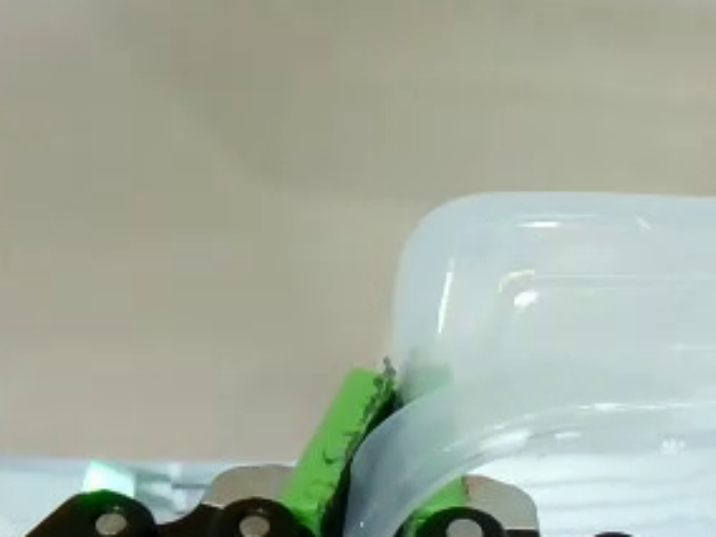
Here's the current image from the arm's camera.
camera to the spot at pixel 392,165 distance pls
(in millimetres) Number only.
349
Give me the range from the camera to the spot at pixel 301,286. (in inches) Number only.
14.9
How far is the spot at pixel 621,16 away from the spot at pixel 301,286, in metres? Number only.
0.168
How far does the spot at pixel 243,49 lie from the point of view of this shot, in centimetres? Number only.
32.1
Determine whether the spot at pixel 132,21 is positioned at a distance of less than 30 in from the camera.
yes
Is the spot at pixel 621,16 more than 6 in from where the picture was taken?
yes
